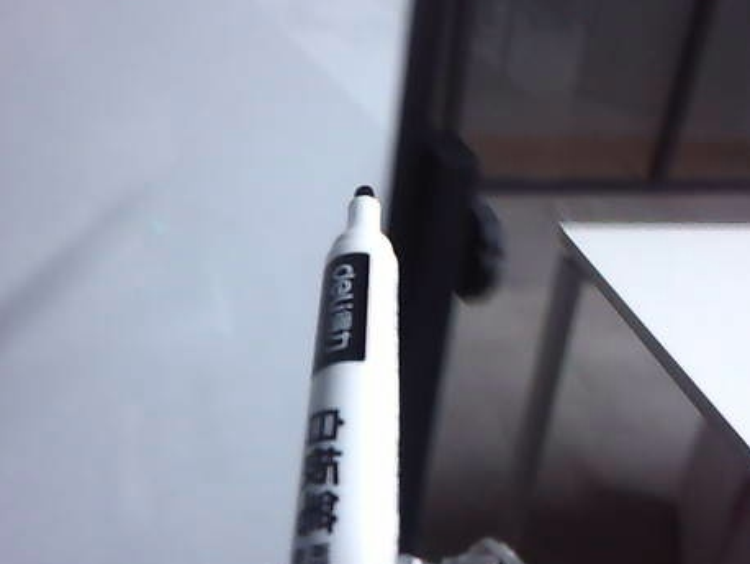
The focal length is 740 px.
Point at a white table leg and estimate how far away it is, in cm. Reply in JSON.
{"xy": [567, 274], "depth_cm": 127.8}
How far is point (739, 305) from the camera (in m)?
1.092
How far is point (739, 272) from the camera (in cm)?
119.4
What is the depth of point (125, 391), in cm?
33.8
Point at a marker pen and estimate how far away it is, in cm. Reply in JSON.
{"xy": [346, 533], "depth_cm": 9.8}
